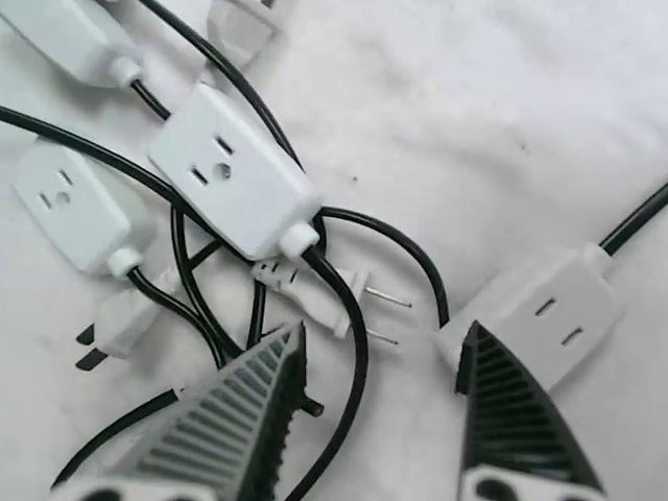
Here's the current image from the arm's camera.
Would you say pixel (164, 300) is behind pixel (498, 326), depth-wise, from the camera's view? Return a boolean. True
Please tell me the depth of pixel (479, 268) as seen from the camera. Measure in inches. Number only. 6
Please report the distance between the lens and pixel (564, 282). Measure in inches. Number only. 5
i need the depth for pixel (212, 406)
Measure in inches. Number only. 4
i need the depth for pixel (580, 57)
Measure in inches. Number only. 5
What depth would a depth sensor at the camera report for pixel (488, 266) (inches)? Number only. 6
